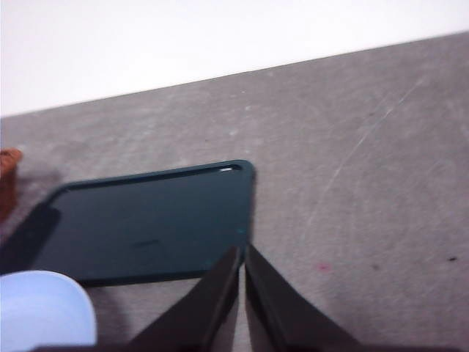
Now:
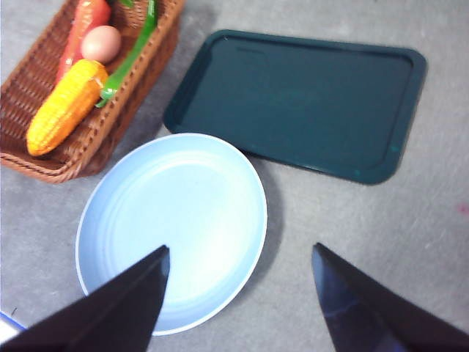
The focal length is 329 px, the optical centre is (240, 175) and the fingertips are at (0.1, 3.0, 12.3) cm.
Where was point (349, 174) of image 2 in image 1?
[201, 266]
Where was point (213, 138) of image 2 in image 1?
[32, 272]
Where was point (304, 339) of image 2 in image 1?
out of view
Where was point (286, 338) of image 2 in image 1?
out of view
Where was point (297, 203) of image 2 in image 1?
[145, 322]
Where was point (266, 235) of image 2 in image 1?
out of view
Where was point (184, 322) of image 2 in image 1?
out of view
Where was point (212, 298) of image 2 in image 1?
out of view
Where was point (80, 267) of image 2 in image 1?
out of view
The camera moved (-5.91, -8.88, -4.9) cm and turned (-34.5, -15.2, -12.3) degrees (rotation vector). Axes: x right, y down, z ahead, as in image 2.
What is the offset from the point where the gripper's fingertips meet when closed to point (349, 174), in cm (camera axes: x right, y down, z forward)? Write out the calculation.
Same point in image 1: (201, 266)
Lens distortion: small
With the camera's turn undone = (201, 266) rotated by (34.5, 15.2, 12.3) degrees = (294, 61)
Parallax in y = 61 - 174 = -113 px
Pixels from centre = 61 - 175 = -114 px
Depth = (focal length * move down - pixels from centre * move ahead) / parallax = (329 * (-8.88) - (-114) * (-4.9)) / (-113) = (-2921.52 - 558.6) / (-113) = -3480.12 / (-113) = 30.8 cm
Right of the camera = (x - centre x) * depth / focal length = (349 - 240) * 30.8 / 329 = 10.2 cm
Down from the camera = (y - centre y) * depth / focal length = (174 - 175) * 30.8 / 329 = -0.1 cm
Offset = (right, down, depth) - fingertips = (10.2, -0.1, 30.8) - (0.1, 3.0, 12.3) = (10.1, -3.1, 18.5) cm
Is that point where the fingertips would close? no
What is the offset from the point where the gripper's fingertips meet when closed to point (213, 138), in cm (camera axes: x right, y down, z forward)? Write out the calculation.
Same point in image 1: (32, 272)
Lens distortion: small
With the camera's turn undone = (32, 272) rotated by (34.5, 15.2, 12.3) degrees = (141, 33)
Parallax in y = 33 - 138 = -105 px
Pixels from centre = 33 - 175 = -142 px
Depth = (focal length * move down - pixels from centre * move ahead) / parallax = (329 * (-8.88) - (-142) * (-4.9)) / (-105) = (-2921.52 - 695.8) / (-105) = -3617.32 / (-105) = 34.5 cm
Right of the camera = (x - centre x) * depth / focal length = (213 - 240) * 34.5 / 329 = -2.8 cm
Down from the camera = (y - centre y) * depth / focal length = (138 - 175) * 34.5 / 329 = -3.9 cm
Offset = (right, down, depth) - fingertips = (-2.8, -3.9, 34.5) - (0.1, 3.0, 12.3) = (-2.9, -6.9, 22.2) cm
Is that point where the fingertips would close? no
